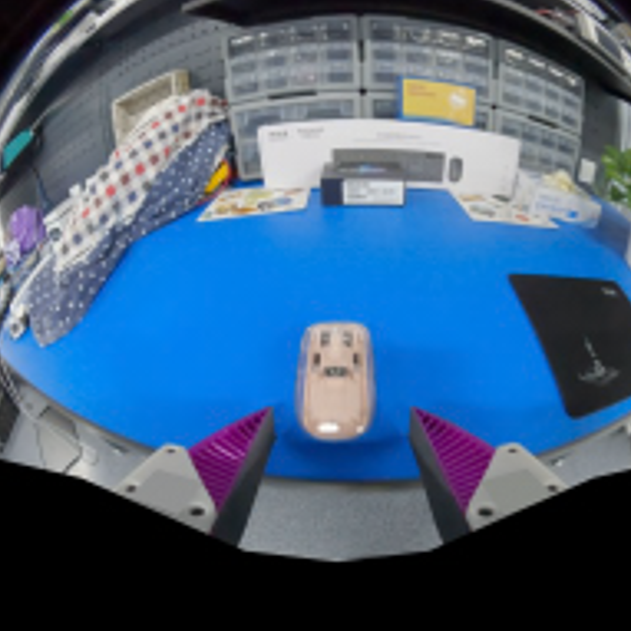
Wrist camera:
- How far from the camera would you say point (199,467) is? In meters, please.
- Its depth is about 0.095 meters.
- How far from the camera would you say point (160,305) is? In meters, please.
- Its depth is about 0.332 meters.
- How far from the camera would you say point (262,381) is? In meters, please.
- Its depth is about 0.242 meters.
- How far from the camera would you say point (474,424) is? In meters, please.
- Its depth is about 0.189 meters.
